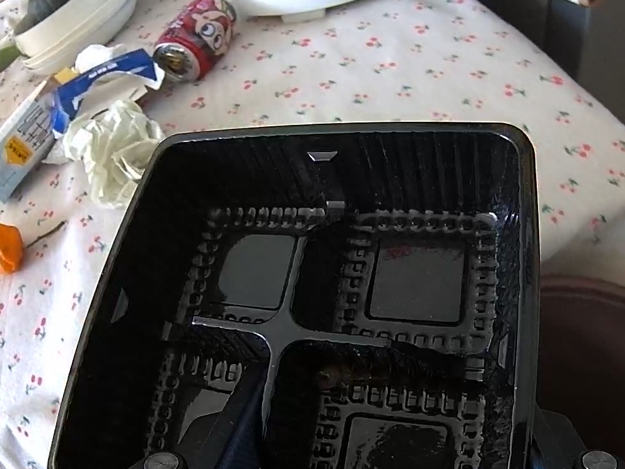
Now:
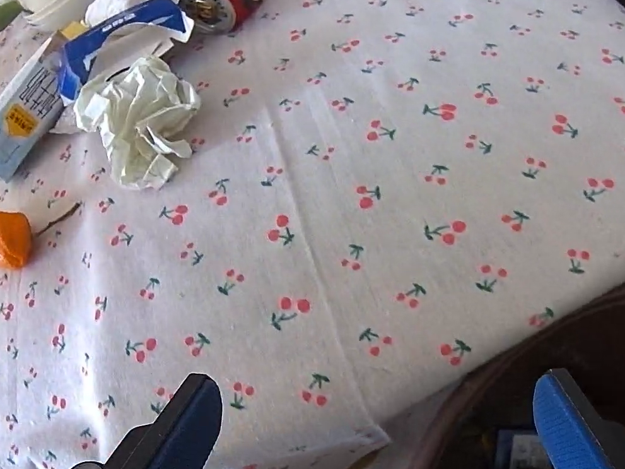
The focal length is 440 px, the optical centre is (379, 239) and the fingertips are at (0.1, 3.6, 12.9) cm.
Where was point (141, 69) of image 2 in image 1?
[118, 110]
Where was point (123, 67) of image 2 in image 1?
[104, 108]
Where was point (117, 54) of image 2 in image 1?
[100, 97]
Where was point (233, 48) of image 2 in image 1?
[196, 95]
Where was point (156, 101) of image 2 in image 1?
[129, 137]
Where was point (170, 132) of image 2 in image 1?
[140, 162]
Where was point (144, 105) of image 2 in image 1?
[120, 139]
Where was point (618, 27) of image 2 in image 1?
[525, 64]
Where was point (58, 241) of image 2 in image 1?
[44, 252]
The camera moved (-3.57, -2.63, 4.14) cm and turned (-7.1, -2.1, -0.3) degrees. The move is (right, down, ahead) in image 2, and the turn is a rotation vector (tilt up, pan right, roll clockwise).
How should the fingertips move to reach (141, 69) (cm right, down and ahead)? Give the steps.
Same point in image 1: (118, 110)
Lens distortion: large, but it mostly cancels out here
With the camera's turn undone = (118, 110) rotated by (7.1, 2.1, 0.3) degrees = (129, 50)
Disparity in y = 50 − 69 = -19 px
Pixels from centre = 50 − 239 = -189 px
Depth = (focal length × move down − pixels from centre × move ahead) / disparity = (440 × (-2.63) − (-189) × 4.14) / (-19) = (-1157.2 − (-782.46)) / (-19) = -374.74 / (-19) = 19.7 cm
Right of the camera ≈ -12.7 cm
Down from the camera ≈ -9.0 cm
Offset = (right, down, depth) − fingertips = (-12.7, -9.0, 19.7) − (0.1, 3.6, 12.9) = (-12.8, -12.6, 6.8) cm
Between the fingers? no
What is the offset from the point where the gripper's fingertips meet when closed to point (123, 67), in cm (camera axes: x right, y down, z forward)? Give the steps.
Same point in image 1: (104, 108)
Lens distortion: too large to triangulate
Depth ≈ 23.1 cm
Right of the camera ≈ -16.3 cm
Down from the camera ≈ -11.0 cm
Offset = (right, down, depth) − fingertips = (-16.3, -11.0, 23.1) − (0.1, 3.6, 12.9) = (-16.4, -14.6, 10.2) cm
Between the fingers? no
